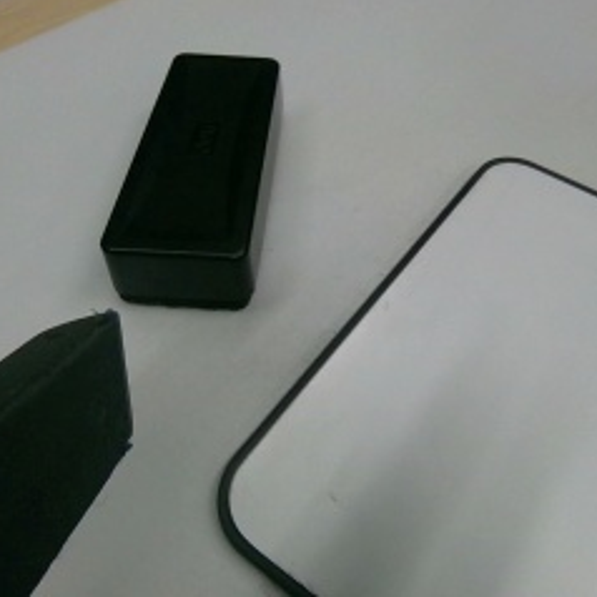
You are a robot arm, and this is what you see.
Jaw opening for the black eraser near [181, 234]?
around 5.0 centimetres
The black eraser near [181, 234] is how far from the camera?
around 18.3 centimetres
